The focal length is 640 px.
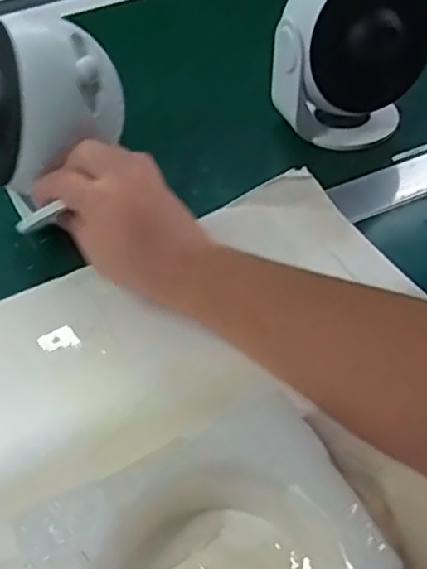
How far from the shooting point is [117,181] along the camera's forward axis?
1.271ft

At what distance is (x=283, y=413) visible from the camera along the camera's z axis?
322mm

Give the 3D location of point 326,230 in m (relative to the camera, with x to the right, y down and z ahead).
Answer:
(0.080, -0.038, 0.465)

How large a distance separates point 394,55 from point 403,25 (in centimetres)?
2.2

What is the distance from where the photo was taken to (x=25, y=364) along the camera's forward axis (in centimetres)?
40.9

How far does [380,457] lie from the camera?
0.339 metres

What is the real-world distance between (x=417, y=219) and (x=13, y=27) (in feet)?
1.010

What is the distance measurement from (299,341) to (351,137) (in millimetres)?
270

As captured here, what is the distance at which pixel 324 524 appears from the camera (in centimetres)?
28.8

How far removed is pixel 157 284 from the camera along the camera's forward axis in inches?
15.00

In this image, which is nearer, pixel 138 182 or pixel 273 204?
pixel 138 182

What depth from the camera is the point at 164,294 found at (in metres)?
0.380

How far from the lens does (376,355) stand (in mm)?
323

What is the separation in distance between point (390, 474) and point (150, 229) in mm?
189

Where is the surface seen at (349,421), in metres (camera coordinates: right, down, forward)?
(0.071, 0.072, 0.339)

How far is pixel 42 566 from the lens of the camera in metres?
0.271

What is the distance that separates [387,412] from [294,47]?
29.7 cm

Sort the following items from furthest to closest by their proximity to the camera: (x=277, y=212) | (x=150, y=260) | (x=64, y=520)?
(x=277, y=212) → (x=150, y=260) → (x=64, y=520)

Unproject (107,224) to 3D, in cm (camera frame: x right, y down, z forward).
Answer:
(-6.4, -3.6, 38.5)

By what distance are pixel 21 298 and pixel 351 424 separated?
9.01 inches

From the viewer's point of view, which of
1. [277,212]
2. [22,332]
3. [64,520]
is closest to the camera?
[64,520]

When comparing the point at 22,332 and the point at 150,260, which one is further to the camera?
the point at 22,332

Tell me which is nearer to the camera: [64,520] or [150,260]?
[64,520]
